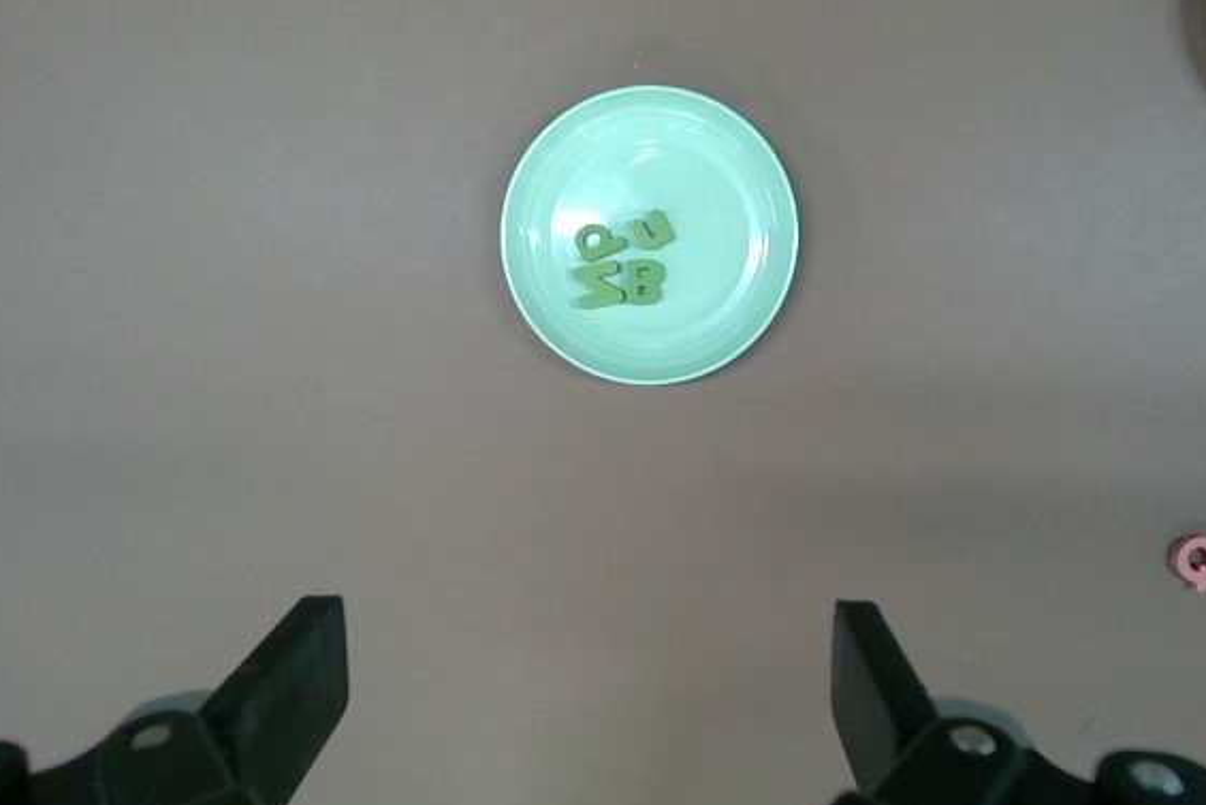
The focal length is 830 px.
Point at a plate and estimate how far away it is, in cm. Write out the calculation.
Position in the image: (656, 176)
Opposite edges: (500, 234), (797, 234)
Span in pixels = 797 - 500 = 297 px
True span ~ 20.0 cm
Depth = focal length * true span / span in pixels = 830 * 20.0 / 297 = 55.9 cm
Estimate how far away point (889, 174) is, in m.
0.57
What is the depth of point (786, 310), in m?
0.58
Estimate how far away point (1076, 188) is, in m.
0.57
